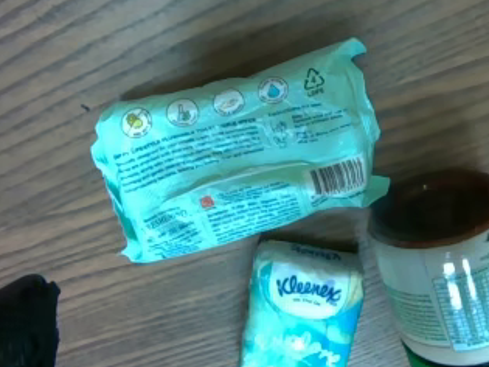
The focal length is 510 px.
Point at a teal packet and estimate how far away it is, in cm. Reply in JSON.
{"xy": [235, 154], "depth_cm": 21.6}
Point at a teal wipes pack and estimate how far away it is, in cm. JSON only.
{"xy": [306, 286], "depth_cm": 23.1}
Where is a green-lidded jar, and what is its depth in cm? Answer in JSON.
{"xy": [447, 237], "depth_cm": 19.5}
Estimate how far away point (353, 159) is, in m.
0.23
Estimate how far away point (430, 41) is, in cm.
23.6
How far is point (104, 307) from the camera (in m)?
0.26
